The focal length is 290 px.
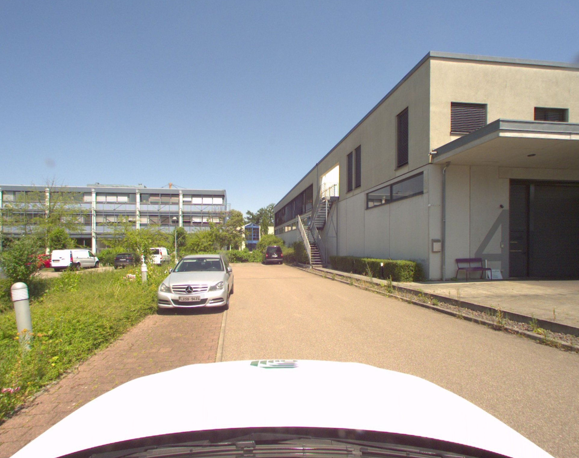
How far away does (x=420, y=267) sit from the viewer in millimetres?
12143

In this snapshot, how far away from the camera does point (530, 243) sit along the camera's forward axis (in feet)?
44.0

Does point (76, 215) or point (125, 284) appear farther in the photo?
point (76, 215)

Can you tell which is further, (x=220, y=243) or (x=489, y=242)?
(x=220, y=243)

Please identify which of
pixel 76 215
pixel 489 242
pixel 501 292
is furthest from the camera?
pixel 76 215

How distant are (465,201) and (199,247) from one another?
2628 centimetres

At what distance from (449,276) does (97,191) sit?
144ft

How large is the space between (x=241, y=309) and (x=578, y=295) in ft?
30.6

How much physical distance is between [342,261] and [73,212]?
3283 centimetres

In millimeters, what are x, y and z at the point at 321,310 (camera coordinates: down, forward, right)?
(2052, 7343, 794)

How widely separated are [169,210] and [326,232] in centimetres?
2562

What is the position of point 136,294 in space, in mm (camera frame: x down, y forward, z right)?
(1664, 7211, -3972)

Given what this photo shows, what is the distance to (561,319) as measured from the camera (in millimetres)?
5805

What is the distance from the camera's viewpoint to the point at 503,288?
10.0 metres

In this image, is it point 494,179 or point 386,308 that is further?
point 494,179

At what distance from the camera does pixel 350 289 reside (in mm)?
11511

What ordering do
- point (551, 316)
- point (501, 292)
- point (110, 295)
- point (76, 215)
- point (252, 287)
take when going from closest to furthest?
1. point (551, 316)
2. point (110, 295)
3. point (501, 292)
4. point (252, 287)
5. point (76, 215)

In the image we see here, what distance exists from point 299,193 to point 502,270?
2504cm

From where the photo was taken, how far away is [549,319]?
5.69 m

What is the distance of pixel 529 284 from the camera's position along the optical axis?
1067 cm

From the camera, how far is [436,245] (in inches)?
476

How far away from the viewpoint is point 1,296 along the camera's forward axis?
11.9 meters

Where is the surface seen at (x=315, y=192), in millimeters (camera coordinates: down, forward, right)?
(-3457, 28974, 2428)
